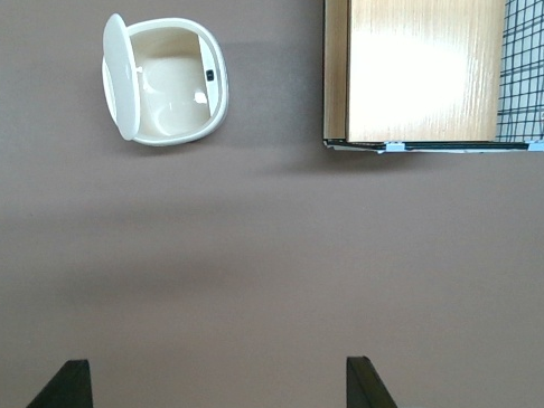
The in-plane displacement between the gripper axis and the lid amounts to 12.2 cm to the left and 16.2 cm up.
Measured along the approach axis, the fingertips are short of the lid by 29.5 cm.
